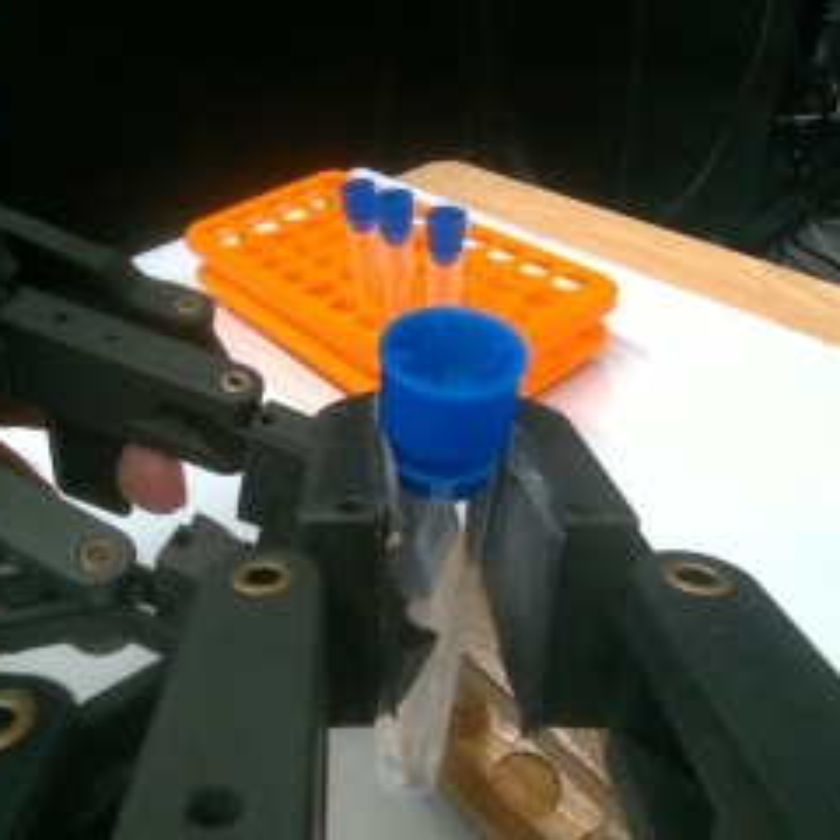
Question: Is the orange rack at (271, 246) on the right-hand or left-hand side of the blue cap at (449, 348) in this picture?
Answer: left

Question: Against the blue cap at (449, 348), is the blue-capped test tube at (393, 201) farther from or nearer to the camera? Reply farther or closer.
Answer: farther

Question: The blue cap at (449, 348) is staying where it is; to get the orange rack at (271, 246) there, must it go farther from the camera or closer to it?
Answer: closer

Question: In screen terms, is the blue cap at (449, 348) up or down from the blue-capped test tube?
Answer: down

Question: Does the blue cap at (449, 348) measure less than 2.7 cm in width?
Answer: Yes.

